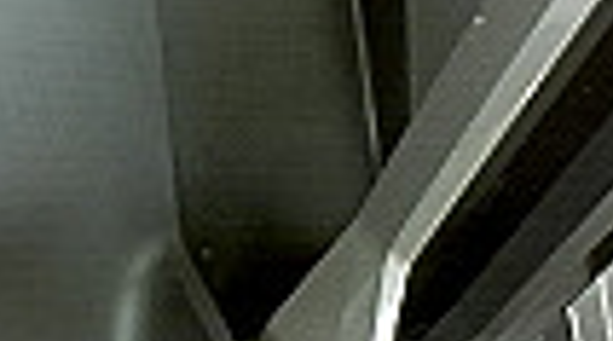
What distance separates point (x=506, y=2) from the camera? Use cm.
Approximately 16.4 cm.
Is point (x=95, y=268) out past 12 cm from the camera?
Yes
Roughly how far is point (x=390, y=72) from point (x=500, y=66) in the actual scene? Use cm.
My estimate is 23.1 cm.
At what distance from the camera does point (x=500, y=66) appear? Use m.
Depth: 0.167 m.
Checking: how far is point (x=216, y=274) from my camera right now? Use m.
About 0.322 m from the camera.
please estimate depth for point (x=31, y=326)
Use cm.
I'd say 22.3 cm.
